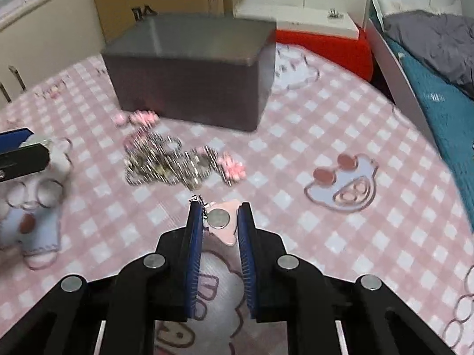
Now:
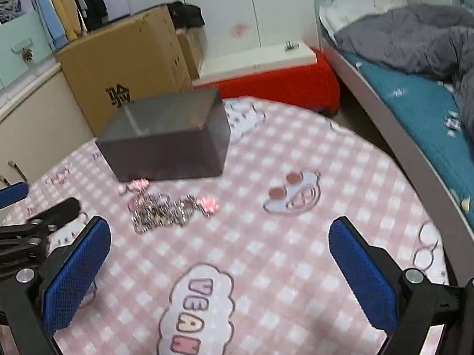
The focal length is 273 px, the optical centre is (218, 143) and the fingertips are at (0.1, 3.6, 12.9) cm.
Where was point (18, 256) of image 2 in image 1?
out of view
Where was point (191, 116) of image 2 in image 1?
[239, 45]
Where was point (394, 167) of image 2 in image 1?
[454, 185]
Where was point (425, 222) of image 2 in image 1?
[473, 264]
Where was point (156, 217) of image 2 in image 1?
[159, 167]
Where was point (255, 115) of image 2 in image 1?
[307, 69]
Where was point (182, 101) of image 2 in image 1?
[225, 27]
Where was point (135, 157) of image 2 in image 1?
[147, 81]
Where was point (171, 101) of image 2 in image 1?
[212, 25]
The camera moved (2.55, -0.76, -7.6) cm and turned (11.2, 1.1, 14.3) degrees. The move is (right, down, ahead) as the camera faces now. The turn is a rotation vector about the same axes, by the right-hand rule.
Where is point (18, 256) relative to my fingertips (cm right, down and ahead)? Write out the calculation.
In image 1: out of view, so can't triangulate
Estimated depth ≈ 12.6 cm
Right of the camera ≈ -12.6 cm
Down from the camera ≈ 7.1 cm
Offset = (right, down, depth) − fingertips = (-12.6, 7.1, 12.6) − (0.1, 3.6, 12.9) = (-12.7, 3.5, -0.3) cm
Between the fingers? no
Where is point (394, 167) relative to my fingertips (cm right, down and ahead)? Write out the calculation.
In image 1: (454, 185)
Lens distortion: too large to triangulate
Estimated depth ≈ 24.4 cm
Right of the camera ≈ 18.7 cm
Down from the camera ≈ 2.5 cm
Offset = (right, down, depth) − fingertips = (18.7, 2.5, 24.4) − (0.1, 3.6, 12.9) = (18.6, -1.1, 11.5) cm
Between the fingers? no
